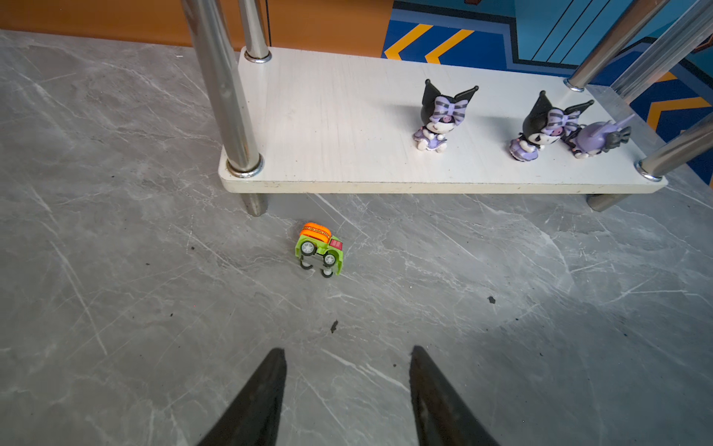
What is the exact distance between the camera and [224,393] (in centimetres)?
19.2

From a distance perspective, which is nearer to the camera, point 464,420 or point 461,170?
point 464,420

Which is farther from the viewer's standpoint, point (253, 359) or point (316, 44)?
point (316, 44)

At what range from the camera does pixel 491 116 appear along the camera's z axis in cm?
30.9

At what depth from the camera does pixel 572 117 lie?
0.747 feet

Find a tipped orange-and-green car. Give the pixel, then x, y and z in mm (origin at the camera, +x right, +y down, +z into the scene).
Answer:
(319, 250), at (-26, 28, 230)

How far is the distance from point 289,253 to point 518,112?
1.085ft

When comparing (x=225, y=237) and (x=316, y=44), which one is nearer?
(x=225, y=237)

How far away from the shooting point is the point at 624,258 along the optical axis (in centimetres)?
31.6

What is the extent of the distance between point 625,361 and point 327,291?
0.306 meters

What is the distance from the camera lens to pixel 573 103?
1.168 ft

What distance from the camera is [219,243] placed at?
0.248 m

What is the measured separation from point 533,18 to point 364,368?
0.617 meters

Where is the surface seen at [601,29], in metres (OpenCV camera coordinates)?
(0.498, -0.345, 0.489)

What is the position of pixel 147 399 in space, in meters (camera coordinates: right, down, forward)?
(-0.147, 0.125, 0.183)

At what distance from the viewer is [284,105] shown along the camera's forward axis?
263mm

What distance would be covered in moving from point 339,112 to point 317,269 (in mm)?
157

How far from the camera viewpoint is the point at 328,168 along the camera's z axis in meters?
0.230

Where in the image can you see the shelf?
(328,116)
